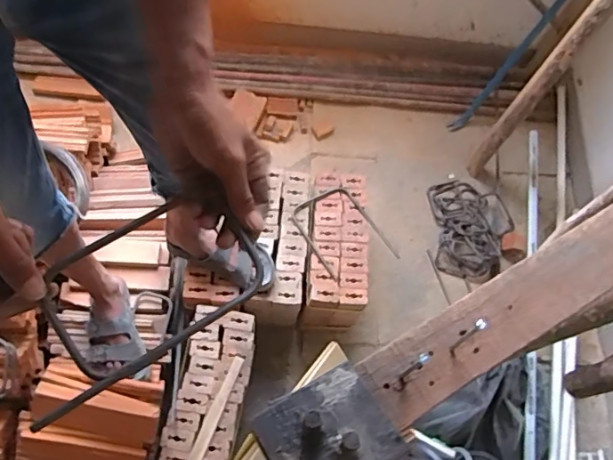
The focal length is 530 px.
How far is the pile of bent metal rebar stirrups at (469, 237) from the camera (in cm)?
152.7
